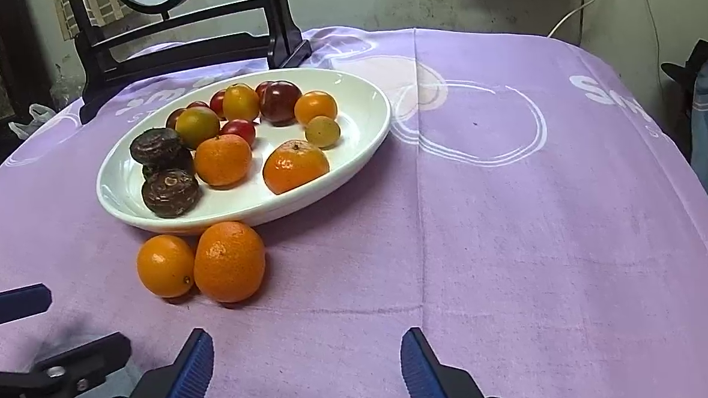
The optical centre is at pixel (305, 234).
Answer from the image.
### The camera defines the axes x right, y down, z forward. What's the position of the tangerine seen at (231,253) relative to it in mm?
[-40, 6, 188]

